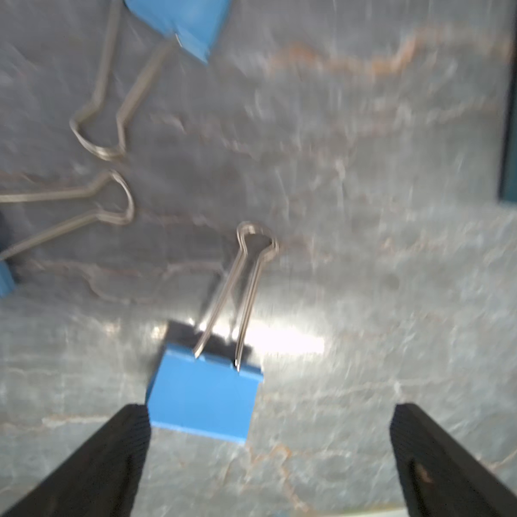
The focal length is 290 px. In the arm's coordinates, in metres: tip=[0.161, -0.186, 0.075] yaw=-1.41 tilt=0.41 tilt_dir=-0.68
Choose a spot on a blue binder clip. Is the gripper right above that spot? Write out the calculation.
Blue binder clip: at (202, 390)
Going straight down, the gripper lands at: (226, 330)
Gap right in the picture ~ -0.016 m
Gap up in the picture ~ -0.018 m
Picture right, in the arm's axes = (cos(yaw), sin(yaw)) = (cos(-1.41), sin(-1.41)) = (0.160, -0.987)
Picture up, in the arm's axes = (-sin(yaw), cos(yaw)) = (0.987, 0.160)
Move = gap right * picture right + gap up * picture up = -0.016 * (0.160, -0.987) + (-0.018) * (0.987, 0.160) = (-0.020, 0.013) m
New position = tip + move = (0.161, -0.186) + (-0.020, 0.013) = (0.141, -0.173) m
Distance to move = sqrt((-0.020)**2 + 0.013**2) = 0.024 m
Lined up (within 0.02 m)? 0.024 >= 0.02, so no
